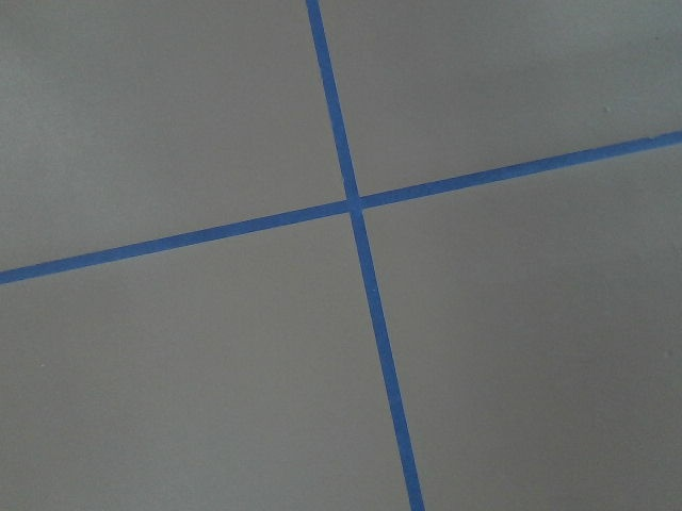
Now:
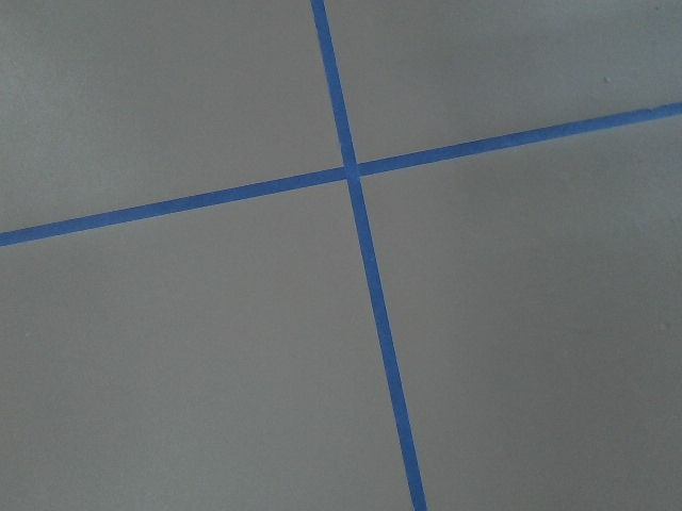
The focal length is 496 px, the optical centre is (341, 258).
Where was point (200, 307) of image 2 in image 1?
[208, 338]
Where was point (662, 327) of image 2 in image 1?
[666, 356]
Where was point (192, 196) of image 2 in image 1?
[200, 230]
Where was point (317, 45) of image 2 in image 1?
[319, 82]
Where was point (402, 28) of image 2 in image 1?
[402, 64]
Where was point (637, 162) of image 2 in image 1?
[639, 191]
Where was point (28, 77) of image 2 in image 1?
[44, 118]
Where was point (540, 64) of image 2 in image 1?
[539, 96]
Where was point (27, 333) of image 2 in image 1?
[43, 364]
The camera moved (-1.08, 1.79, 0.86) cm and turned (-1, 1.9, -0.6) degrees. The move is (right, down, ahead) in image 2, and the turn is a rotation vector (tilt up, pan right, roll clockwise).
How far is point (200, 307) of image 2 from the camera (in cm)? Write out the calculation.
Match in image 1: (208, 338)
Lens distortion: small
With the camera's turn undone = (208, 338) rotated by (1, -1.9, 0.6) degrees = (190, 328)
Parallax in y = 328 - 307 = 21 px
Pixels from centre = 328 - 258 = 70 px
Depth = (focal length * move down - pixels from centre * move ahead) / parallax = (496 * 1.79 - 70 * 0.86) / 21 = (887.84 - 60.2) / 21 = 827.64 / 21 = 39.4 cm
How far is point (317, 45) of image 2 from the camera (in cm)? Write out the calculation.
Match in image 1: (319, 82)
Lens distortion: small
With the camera's turn undone = (319, 82) rotated by (1, -1.9, 0.6) degrees = (304, 72)
Parallax in y = 72 - 45 = 27 px
Pixels from centre = 72 - 258 = -186 px
Depth = (focal length * move down - pixels from centre * move ahead) / parallax = (496 * 1.79 - (-186) * 0.86) / 27 = (887.84 - (-159.96)) / 27 = 1047.8 / 27 = 38.8 cm
